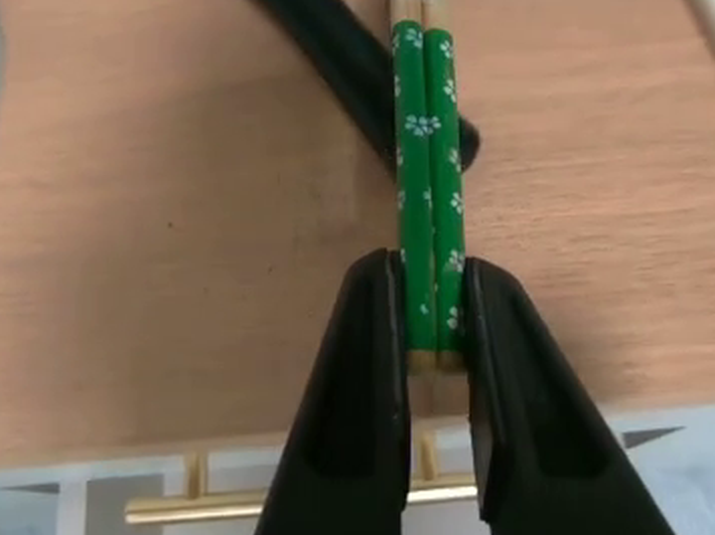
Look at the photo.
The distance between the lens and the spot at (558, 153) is 17.6 centimeters.
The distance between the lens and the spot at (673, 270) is 16.1 centimeters.
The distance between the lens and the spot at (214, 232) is 17.3 centimeters.
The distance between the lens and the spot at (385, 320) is 11.4 centimeters.
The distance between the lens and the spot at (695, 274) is 16.0 centimeters.
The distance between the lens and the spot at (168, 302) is 16.6 centimeters.
